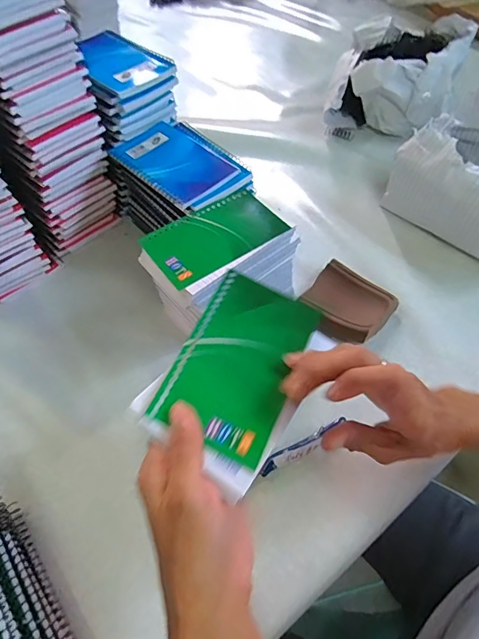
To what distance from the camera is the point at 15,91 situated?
1.286 feet

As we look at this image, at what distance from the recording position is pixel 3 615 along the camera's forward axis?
27.0 centimetres

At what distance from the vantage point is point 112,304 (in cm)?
51.1

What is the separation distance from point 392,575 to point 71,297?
532mm

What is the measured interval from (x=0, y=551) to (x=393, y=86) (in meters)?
0.71

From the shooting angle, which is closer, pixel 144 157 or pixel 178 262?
pixel 178 262

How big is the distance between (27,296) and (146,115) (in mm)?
258

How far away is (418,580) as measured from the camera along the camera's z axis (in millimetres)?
542

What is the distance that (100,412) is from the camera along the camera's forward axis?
41.5 cm

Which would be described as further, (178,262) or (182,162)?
(182,162)

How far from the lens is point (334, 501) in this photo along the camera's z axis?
373 millimetres

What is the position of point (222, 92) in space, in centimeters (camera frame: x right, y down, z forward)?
(-3.4, -45.1, 85.5)

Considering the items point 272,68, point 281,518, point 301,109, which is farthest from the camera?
point 272,68

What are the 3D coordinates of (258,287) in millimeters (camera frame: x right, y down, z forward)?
(14, -24, 330)

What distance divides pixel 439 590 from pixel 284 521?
31.4 cm

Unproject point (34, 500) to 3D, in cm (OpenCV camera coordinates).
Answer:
(-17.6, 15.6, 37.0)

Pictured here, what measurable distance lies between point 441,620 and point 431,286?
0.34m

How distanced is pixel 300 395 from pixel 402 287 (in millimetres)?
292

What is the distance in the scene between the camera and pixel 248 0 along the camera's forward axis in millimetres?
1014

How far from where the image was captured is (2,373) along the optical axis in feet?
1.49

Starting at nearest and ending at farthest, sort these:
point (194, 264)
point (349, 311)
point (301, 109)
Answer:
1. point (194, 264)
2. point (349, 311)
3. point (301, 109)

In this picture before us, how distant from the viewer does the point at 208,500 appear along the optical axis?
0.808 ft

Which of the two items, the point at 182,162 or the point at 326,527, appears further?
the point at 182,162
